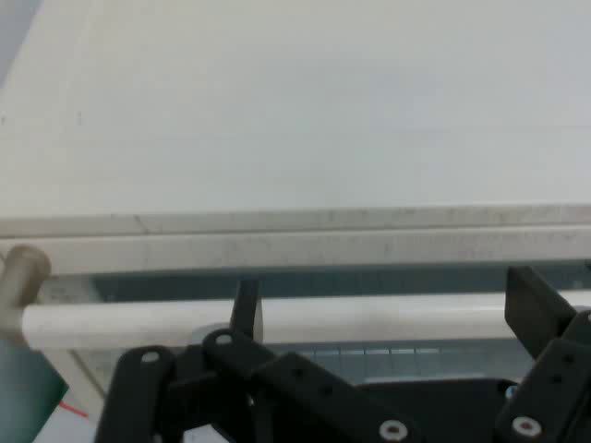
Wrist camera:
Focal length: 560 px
(1) How far is the pale handle bar at <368, 318> away from the spot at pixel <524, 16>? Tell me briefly.
Solution: It comes to 240 mm.
(2) How far is the spot at pixel <565, 27> away from the spot at pixel <478, 304>? Tell me briefly.
Solution: It comes to 211 mm.
(3) How far is the spot at pixel <495, 252> away from the spot at pixel <443, 150>? Tell me briefly.
Solution: It comes to 61 mm.
(4) How far is the spot at pixel <16, 72> away from the spot at pixel <563, 33>? Tell me briefly.
Solution: It comes to 341 mm.
(5) Which is closest to the camera between the spot at pixel <495, 252> and the pale handle bar at <368, 318>? Tell me briefly.
Solution: It's the pale handle bar at <368, 318>.
